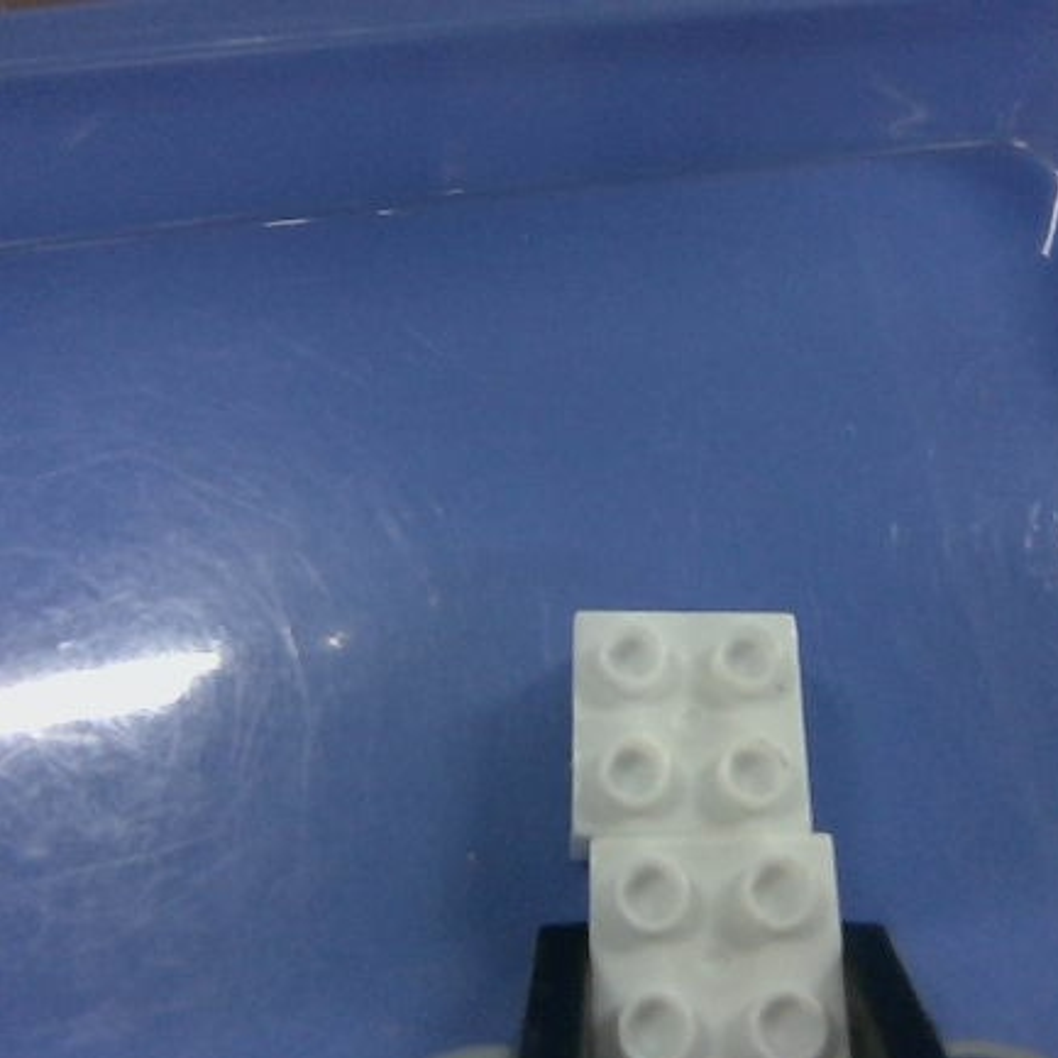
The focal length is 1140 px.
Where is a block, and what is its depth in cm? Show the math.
Location: (717, 995)
Endpoints: (592, 970), (839, 966)
Apparent span = sqrt((839 - 592)**2 + (970 - 966)**2) = 247 px
True span ~ 3.1 cm
Depth = focal length * true span / apparent span = 1140 * 3.1 / 247 = 14.3 cm
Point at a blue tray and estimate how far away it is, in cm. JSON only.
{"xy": [306, 348], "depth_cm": 20.2}
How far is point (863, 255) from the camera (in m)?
0.216
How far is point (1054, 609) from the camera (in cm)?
18.9
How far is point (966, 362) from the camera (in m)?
0.208
